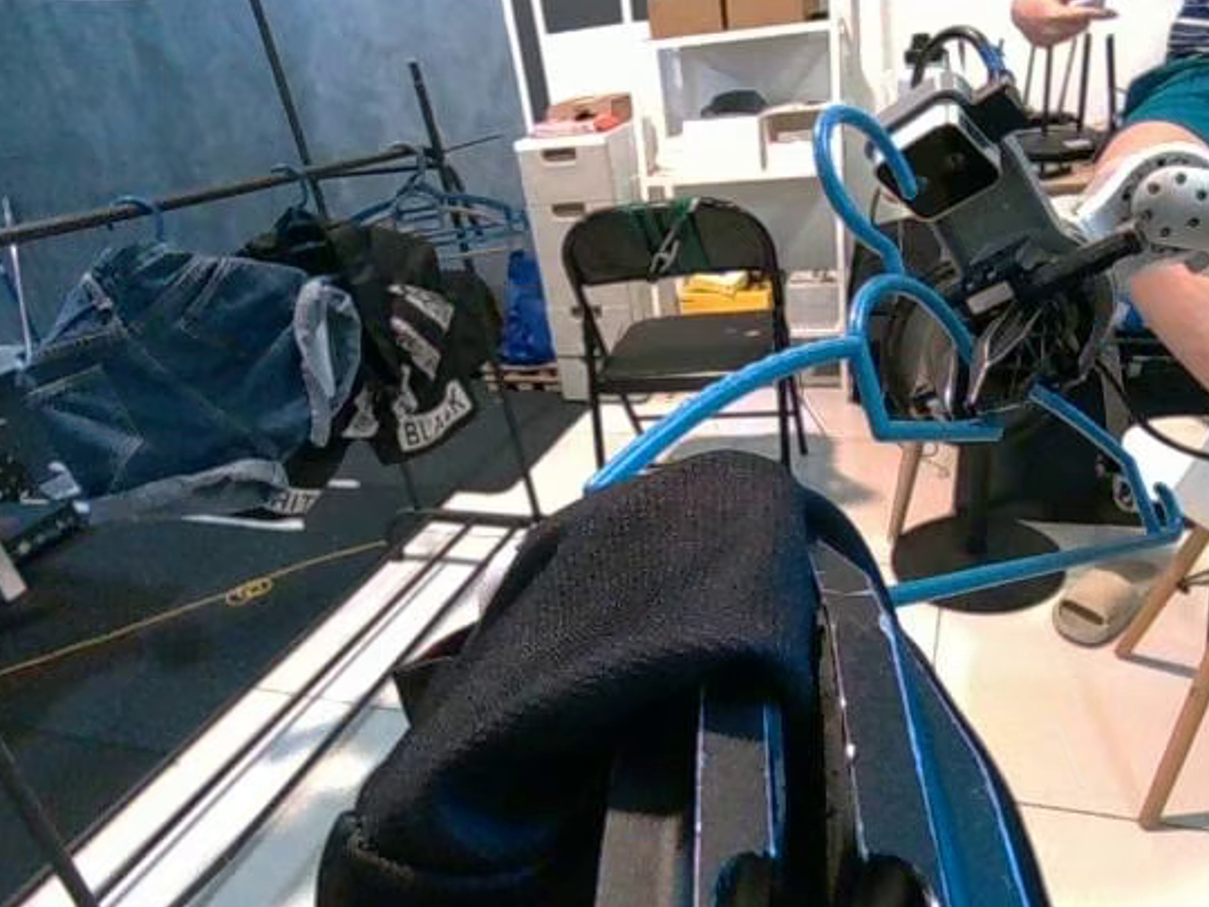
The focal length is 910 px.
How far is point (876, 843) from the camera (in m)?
0.061
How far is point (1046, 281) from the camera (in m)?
0.373
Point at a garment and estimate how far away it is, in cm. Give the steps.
Position in the image: (180, 375)
Opposite edges: (185, 251), (199, 508)
Span in the image = sqrt((199 - 185)**2 + (508 - 251)**2) = 257 px
Physical span ~ 29.1 cm
Distance from the camera = focal length * physical span / span in the image = 910 * 29.1 / 257 = 103.0 cm
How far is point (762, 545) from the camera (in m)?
0.090
